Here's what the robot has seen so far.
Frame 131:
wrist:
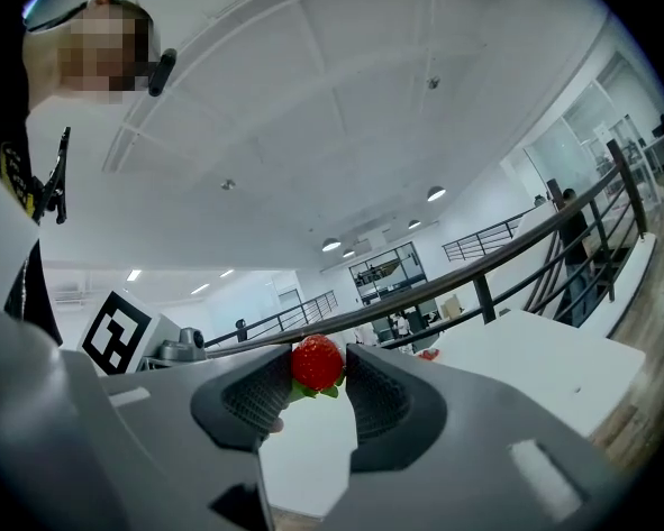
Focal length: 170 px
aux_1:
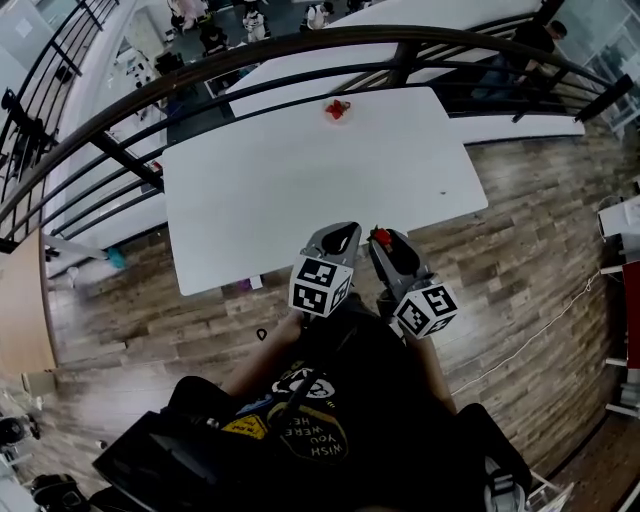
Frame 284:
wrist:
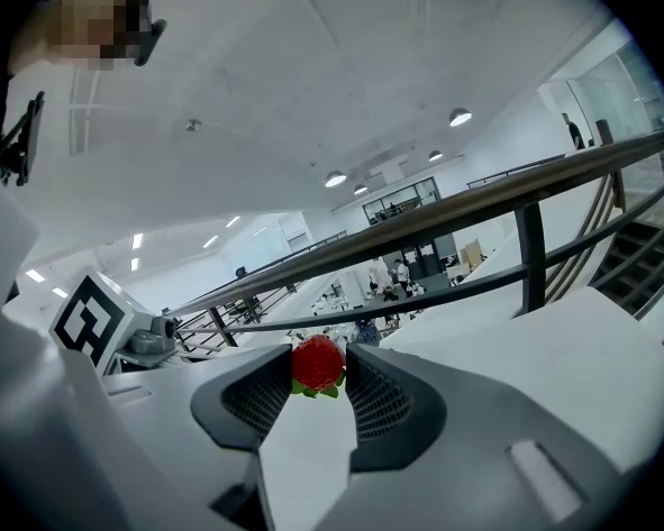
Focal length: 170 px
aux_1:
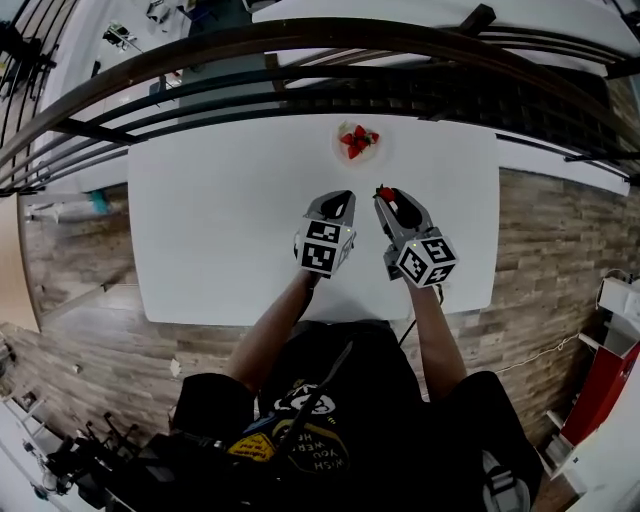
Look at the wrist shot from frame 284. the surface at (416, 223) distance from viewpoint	0.3 m
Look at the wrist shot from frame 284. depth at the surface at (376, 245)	0.4 m
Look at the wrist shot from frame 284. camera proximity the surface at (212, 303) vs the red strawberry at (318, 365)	The red strawberry at (318, 365)
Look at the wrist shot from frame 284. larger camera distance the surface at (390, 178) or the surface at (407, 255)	The surface at (407, 255)
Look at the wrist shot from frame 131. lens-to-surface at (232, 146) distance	1.9 m
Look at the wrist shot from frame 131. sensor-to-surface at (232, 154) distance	2.0 m
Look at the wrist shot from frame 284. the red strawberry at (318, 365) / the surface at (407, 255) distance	8.2 m
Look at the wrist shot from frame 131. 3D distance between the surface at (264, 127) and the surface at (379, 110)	2.0 m
